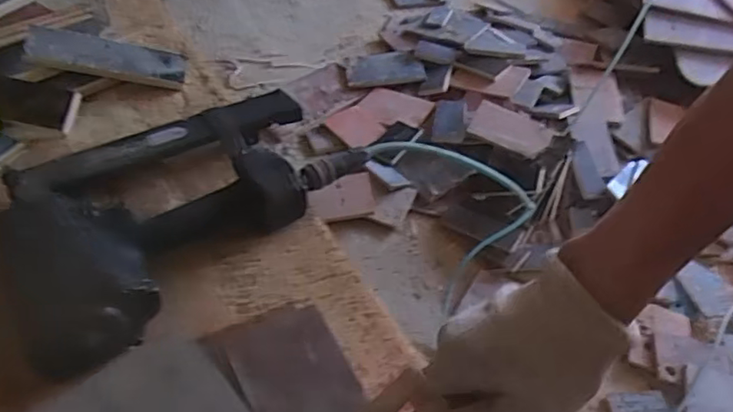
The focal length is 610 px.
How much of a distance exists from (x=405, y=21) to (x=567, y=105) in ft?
2.173

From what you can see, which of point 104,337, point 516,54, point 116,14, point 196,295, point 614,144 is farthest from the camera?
point 516,54

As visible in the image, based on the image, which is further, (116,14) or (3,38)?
(116,14)

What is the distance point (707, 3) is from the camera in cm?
184.7

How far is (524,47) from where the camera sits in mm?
1900

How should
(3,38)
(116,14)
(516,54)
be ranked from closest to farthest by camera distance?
(3,38) → (116,14) → (516,54)

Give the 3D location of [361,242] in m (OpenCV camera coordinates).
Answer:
(-0.011, 0.084, 1.396)

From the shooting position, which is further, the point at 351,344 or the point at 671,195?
the point at 351,344

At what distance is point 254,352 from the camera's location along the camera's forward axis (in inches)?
18.24

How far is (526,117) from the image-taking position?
1.668m

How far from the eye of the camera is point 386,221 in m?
1.444

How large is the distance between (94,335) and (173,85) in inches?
14.43

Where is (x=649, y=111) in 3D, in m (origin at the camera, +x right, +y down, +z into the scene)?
(0.790, -0.265, 1.698)

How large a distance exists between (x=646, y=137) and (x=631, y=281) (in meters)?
1.501

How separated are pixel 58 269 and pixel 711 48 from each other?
1955 mm

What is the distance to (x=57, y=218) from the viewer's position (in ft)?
1.617

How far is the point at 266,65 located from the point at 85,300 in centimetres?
151.0

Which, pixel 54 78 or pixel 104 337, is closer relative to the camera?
pixel 104 337

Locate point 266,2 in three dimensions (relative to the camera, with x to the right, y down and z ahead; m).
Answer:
(-0.342, -0.698, 2.092)

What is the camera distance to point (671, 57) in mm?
1812

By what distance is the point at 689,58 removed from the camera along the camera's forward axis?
5.947 ft

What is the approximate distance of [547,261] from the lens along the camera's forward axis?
0.361 m

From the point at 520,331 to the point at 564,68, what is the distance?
165.5cm
